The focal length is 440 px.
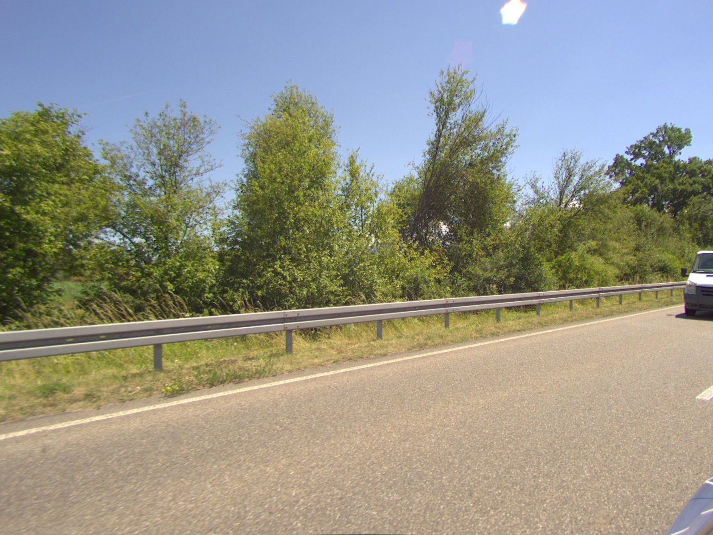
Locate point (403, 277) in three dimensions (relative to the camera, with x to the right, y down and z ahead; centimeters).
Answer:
(152, 33, 1434)

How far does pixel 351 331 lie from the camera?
10.3m

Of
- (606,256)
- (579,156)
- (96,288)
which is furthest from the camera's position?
(579,156)

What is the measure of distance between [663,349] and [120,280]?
415 inches

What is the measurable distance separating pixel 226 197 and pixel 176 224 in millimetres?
1210

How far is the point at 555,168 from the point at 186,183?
71.5 ft

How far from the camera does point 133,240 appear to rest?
34.7ft

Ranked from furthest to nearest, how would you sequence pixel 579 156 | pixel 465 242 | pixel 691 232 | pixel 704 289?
pixel 691 232
pixel 579 156
pixel 465 242
pixel 704 289

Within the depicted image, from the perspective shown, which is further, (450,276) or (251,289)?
(450,276)

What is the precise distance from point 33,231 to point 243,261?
207 inches

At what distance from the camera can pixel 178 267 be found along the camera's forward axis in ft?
32.2

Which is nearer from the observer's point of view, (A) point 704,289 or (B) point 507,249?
(A) point 704,289

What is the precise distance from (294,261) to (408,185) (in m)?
14.4

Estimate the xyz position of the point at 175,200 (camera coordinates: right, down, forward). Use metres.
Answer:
(-4.07, -1.46, 10.02)

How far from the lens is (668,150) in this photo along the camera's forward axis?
56.8 meters

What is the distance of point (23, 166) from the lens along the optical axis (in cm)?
1047

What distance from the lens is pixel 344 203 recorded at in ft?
45.4

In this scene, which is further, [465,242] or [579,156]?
[579,156]

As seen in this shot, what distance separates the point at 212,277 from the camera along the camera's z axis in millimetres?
10346

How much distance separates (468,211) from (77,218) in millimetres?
14973

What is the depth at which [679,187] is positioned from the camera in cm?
4325

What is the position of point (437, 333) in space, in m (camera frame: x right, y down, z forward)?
(1.62, 1.27, 8.84)

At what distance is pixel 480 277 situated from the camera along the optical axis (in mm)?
16249
